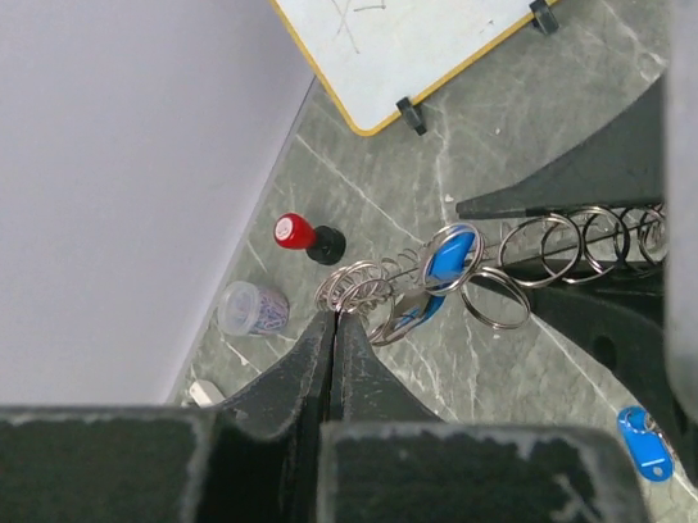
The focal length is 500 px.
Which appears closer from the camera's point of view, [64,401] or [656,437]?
[656,437]

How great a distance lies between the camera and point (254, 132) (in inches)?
25.42

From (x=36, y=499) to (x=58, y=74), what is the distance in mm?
547

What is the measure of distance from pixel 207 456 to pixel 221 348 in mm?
619

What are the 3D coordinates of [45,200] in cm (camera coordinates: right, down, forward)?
(-30.5, -6.1, 50.8)

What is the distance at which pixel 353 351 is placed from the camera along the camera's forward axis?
10.7cm

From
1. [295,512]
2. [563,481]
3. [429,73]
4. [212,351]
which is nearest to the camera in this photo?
[563,481]

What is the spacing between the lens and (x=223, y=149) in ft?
2.047

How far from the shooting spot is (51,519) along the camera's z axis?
0.101 ft

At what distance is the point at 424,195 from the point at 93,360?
435 millimetres

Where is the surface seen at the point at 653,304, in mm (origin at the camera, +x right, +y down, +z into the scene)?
(62, 9, 100)

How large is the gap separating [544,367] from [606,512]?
1.279ft

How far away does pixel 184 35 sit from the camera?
0.542 meters

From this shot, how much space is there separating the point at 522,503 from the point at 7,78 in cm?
55.5

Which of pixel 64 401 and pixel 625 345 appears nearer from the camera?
pixel 625 345

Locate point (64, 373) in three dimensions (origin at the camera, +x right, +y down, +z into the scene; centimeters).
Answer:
(-32.9, 13.0, 58.4)

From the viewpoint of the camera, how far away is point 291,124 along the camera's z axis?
667mm

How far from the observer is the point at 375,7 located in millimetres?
492

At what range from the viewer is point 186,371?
2.197 feet

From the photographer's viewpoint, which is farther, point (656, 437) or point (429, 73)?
point (429, 73)

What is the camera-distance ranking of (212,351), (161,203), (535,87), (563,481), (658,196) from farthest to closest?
(212,351) → (161,203) → (535,87) → (658,196) → (563,481)

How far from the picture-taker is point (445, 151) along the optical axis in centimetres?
49.7

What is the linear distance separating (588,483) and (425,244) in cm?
45.9
